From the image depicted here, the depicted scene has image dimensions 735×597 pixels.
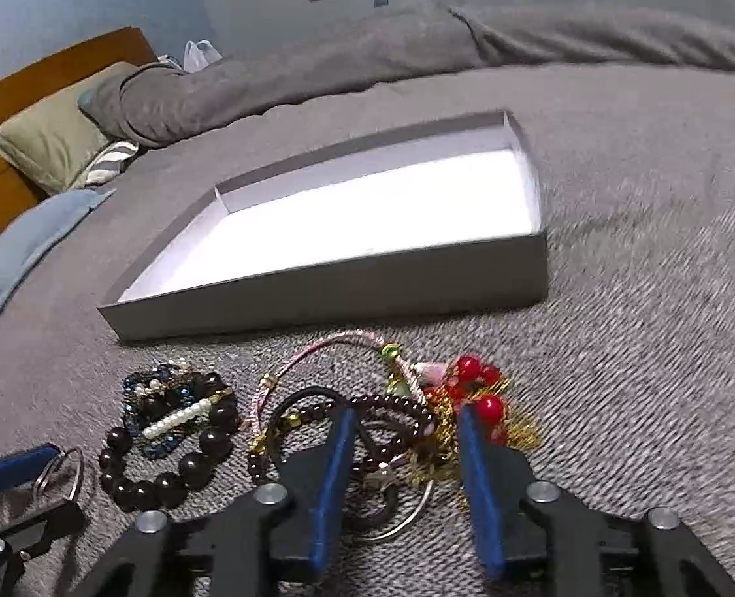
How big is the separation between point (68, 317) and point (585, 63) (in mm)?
837

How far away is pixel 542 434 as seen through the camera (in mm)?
116

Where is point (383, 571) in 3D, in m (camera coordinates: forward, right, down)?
(0.099, 0.003, 0.080)

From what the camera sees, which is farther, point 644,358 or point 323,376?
point 323,376

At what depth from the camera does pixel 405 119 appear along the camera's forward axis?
471 millimetres

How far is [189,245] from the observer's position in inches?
13.71

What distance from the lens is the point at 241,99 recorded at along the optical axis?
81.2cm

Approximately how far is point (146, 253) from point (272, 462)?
24.9 cm

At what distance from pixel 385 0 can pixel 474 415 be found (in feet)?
7.753

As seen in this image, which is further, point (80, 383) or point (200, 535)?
point (80, 383)

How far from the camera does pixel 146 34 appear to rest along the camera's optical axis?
57.47 inches

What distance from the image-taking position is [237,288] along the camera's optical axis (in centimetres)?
19.4

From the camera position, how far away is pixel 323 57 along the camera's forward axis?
2.376 ft

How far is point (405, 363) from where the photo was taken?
0.486 feet

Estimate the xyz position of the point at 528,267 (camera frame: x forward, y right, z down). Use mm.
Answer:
(153, 64, -13)

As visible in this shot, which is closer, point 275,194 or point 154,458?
point 154,458

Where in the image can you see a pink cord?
(330, 343)

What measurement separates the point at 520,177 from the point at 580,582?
25.7cm
